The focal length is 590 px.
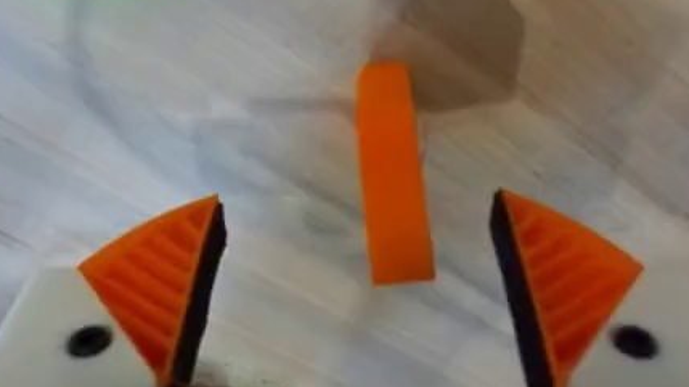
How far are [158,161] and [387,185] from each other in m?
0.124

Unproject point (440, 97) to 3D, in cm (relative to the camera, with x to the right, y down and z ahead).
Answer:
(4.0, -4.0, 24.1)

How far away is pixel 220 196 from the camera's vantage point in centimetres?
26.9

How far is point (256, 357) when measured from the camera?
1.079 feet

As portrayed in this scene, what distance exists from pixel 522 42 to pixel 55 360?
0.192 meters

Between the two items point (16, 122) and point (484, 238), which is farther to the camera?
point (484, 238)

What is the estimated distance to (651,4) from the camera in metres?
0.219

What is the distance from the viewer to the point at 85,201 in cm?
27.2

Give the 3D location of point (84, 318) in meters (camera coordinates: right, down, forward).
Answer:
(-0.056, 0.027, 0.127)

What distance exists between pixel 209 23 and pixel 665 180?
0.207 m

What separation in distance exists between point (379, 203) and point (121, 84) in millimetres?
128

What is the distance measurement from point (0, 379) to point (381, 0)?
172 mm

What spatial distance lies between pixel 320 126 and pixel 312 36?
3.9 centimetres

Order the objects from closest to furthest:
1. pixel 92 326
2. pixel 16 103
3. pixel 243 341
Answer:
pixel 92 326
pixel 16 103
pixel 243 341

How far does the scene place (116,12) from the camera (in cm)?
22.4

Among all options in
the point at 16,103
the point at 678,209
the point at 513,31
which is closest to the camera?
the point at 513,31

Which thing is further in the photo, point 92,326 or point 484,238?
point 484,238

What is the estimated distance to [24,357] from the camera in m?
0.117

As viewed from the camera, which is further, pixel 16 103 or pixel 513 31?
pixel 16 103

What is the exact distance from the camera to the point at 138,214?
0.903 ft

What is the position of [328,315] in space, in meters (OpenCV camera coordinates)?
(-0.008, 0.064, 0.310)

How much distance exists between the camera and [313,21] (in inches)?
8.84

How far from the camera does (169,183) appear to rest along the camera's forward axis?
0.266 m
